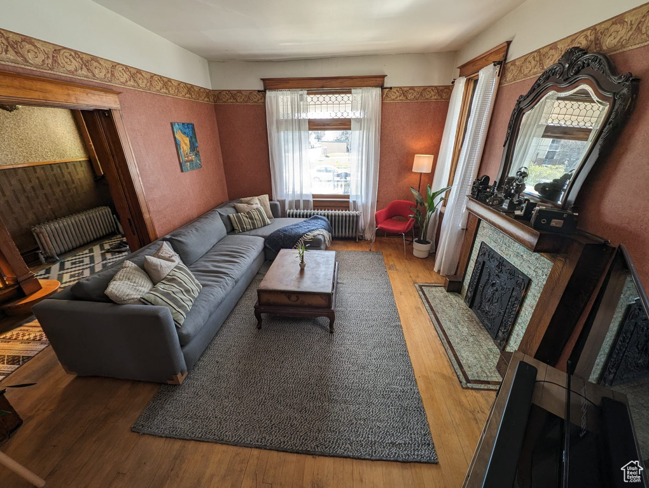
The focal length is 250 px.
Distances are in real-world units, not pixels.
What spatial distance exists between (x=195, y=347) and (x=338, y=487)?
4.42 ft

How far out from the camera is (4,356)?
2.09 metres

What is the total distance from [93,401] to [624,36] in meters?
3.89

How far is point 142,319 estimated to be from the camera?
1646mm

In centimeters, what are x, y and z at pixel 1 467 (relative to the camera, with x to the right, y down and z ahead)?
(-181, 126, 141)

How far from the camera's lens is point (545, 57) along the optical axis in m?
1.88

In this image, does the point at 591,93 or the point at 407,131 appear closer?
the point at 591,93

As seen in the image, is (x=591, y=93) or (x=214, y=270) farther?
(x=214, y=270)

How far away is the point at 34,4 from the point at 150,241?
1.92 meters

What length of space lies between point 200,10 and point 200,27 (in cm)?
41

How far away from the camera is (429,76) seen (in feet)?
11.6

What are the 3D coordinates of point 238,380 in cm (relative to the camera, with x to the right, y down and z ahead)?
(-65, 103, 189)

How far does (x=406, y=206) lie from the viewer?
3916mm

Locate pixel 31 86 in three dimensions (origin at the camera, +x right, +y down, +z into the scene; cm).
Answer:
(-198, -106, 169)

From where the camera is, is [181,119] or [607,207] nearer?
[607,207]

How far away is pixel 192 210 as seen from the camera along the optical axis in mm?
3518

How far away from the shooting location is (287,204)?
4.35 meters

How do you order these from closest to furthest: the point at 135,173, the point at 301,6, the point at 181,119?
the point at 301,6 < the point at 135,173 < the point at 181,119

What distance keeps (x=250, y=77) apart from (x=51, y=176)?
135 inches

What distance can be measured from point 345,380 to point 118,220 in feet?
17.0

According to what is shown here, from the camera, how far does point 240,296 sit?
2807 millimetres

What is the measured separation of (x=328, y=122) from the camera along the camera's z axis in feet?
12.8

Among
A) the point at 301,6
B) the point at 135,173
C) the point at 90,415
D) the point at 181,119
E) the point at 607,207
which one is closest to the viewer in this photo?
the point at 607,207
